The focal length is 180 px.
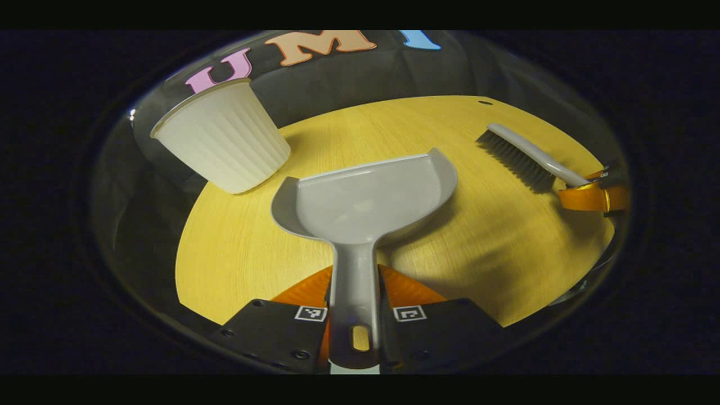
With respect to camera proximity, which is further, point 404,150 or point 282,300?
point 404,150

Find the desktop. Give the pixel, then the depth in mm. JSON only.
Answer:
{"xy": [495, 242], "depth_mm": 122}

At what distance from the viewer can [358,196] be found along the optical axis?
19.6cm

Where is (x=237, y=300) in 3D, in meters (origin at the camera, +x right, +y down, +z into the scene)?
(-0.132, 0.117, 0.136)

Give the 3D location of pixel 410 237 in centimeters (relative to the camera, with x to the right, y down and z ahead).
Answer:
(4.3, 3.0, 14.4)

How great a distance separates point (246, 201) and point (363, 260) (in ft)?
0.753

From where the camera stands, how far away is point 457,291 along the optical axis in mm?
107

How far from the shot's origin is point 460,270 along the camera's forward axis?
0.118 meters

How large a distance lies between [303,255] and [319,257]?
1.9 centimetres

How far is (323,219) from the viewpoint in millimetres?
188

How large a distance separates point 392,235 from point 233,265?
0.626 ft

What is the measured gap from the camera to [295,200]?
0.212 meters

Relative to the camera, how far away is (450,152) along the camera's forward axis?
21.4 cm

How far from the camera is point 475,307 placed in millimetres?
61

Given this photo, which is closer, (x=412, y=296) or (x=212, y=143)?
(x=412, y=296)

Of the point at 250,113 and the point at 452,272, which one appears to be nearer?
the point at 452,272

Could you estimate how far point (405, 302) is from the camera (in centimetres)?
8.0

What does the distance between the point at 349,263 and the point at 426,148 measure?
0.679 ft
